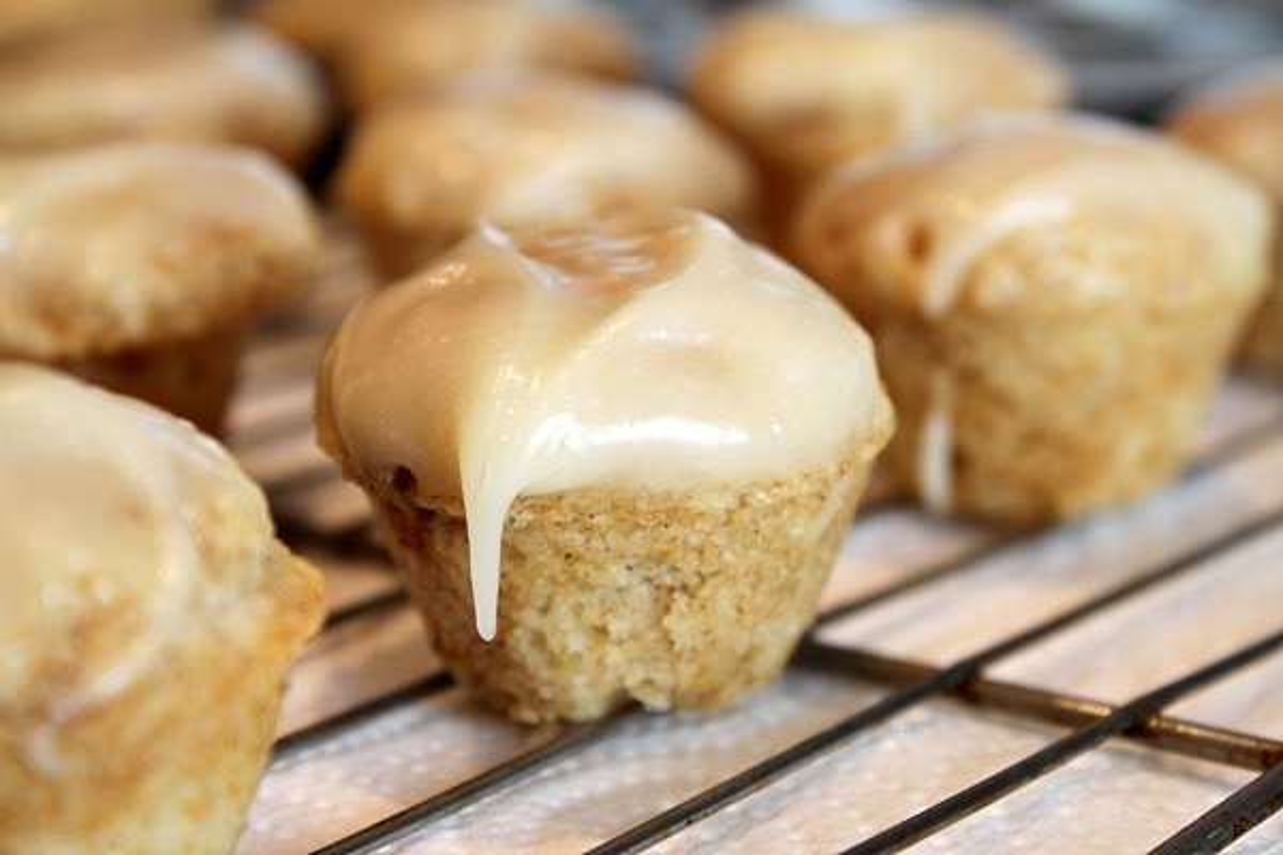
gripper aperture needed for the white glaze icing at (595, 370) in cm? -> 4.8 cm
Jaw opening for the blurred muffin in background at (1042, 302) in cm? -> 5.0 cm
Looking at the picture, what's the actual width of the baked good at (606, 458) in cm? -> 4.8 cm
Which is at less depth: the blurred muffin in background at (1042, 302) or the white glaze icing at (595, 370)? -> the white glaze icing
